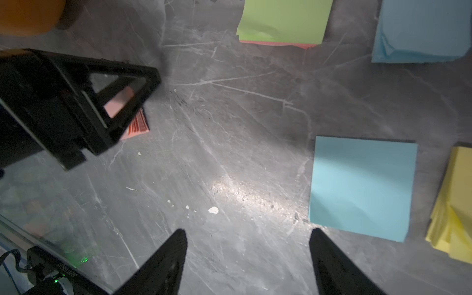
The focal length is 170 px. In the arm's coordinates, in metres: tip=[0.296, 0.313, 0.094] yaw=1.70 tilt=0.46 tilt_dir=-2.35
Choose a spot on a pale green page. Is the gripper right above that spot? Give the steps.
Pale green page: at (274, 21)
Going straight down, the gripper lands at: (267, 188)
Gap right in the image ≈ 0.005 m
Gap up in the image ≈ 0.145 m
Image right, in the arm's axes = (cos(yaw), sin(yaw)) = (cos(1.70), sin(1.70)) = (-0.129, 0.992)
Image up, in the arm's axes = (-sin(yaw), cos(yaw)) = (-0.992, -0.129)
Move = gap right · image right + gap up · image up = 0.005 · (-0.129, 0.992) + 0.145 · (-0.992, -0.129) = (-0.144, -0.014) m
Goal = tip + move = (0.296, 0.313) + (-0.144, -0.014) = (0.152, 0.299) m
Distance to move = √((-0.144)² + (-0.014)²) = 0.145 m
Lined up (within 0.02 m)? 0.145 ≥ 0.02, so no
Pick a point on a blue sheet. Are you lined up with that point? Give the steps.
Blue sheet: at (362, 171)
Going straight down, the gripper lands at: (267, 188)
Gap right in the image ≈ 0.083 m
Gap up in the image ≈ 0.024 m
Image right, in the arm's axes = (cos(yaw), sin(yaw)) = (cos(1.70), sin(1.70)) = (-0.129, 0.992)
Image up, in the arm's axes = (-sin(yaw), cos(yaw)) = (-0.992, -0.129)
Move = gap right · image right + gap up · image up = 0.083 · (-0.129, 0.992) + 0.024 · (-0.992, -0.129) = (-0.035, 0.079) m
Goal = tip + move = (0.296, 0.313) + (-0.035, 0.079) = (0.261, 0.392) m
Distance to move = √((-0.035)² + 0.079²) = 0.086 m
Lined up (within 0.02 m)? 0.086 ≥ 0.02, so no
